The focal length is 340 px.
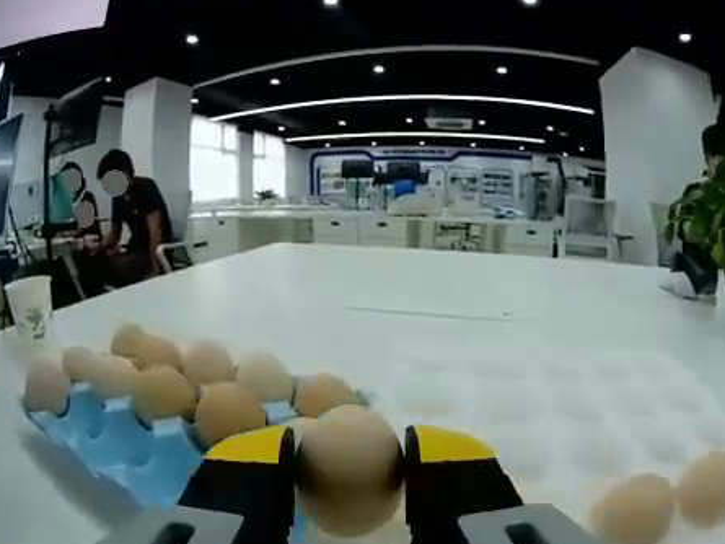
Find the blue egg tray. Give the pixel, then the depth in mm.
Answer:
(132, 448), 148 mm

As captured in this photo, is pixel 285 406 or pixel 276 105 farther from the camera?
pixel 276 105

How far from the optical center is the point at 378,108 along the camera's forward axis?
508.4 centimetres

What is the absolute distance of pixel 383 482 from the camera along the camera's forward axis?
0.09m

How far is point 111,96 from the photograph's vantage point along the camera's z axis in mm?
3577

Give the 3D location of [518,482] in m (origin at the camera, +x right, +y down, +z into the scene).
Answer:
(0.096, 0.128, 0.165)

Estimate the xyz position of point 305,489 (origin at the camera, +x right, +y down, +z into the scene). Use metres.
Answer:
(-0.018, 0.070, 0.093)

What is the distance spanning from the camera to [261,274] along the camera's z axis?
70.9 cm

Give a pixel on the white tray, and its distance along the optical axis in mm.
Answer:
(588, 435), 195 mm

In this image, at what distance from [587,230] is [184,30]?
174.38 inches

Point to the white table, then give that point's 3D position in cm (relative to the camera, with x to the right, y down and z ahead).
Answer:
[442, 329], at (10.0, 7.2, 41.8)

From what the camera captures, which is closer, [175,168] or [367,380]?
[367,380]

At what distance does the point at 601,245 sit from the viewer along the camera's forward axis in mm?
2350

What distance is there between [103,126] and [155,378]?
18.034ft

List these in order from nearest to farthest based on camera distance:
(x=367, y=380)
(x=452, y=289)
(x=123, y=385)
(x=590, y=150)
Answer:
(x=123, y=385)
(x=367, y=380)
(x=452, y=289)
(x=590, y=150)

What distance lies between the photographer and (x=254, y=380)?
0.20m

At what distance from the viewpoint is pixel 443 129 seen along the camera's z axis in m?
5.08

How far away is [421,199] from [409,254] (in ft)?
7.06

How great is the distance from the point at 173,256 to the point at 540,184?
125.75 inches

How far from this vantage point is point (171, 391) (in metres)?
0.17
